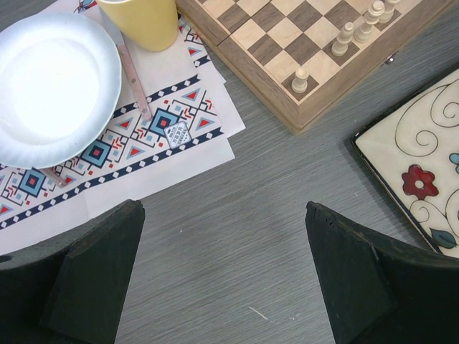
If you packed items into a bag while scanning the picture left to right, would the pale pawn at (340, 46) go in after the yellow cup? Yes.
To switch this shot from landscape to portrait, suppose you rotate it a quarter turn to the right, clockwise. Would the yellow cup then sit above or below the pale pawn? Above.
